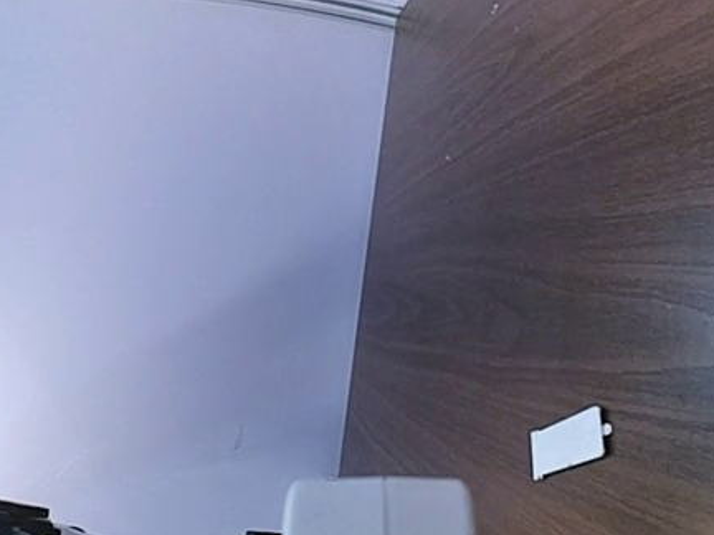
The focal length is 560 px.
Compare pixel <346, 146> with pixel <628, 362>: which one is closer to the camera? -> pixel <628, 362>
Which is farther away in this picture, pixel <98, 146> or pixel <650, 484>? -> pixel <98, 146>
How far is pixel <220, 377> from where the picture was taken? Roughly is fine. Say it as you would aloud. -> seventy-seven centimetres
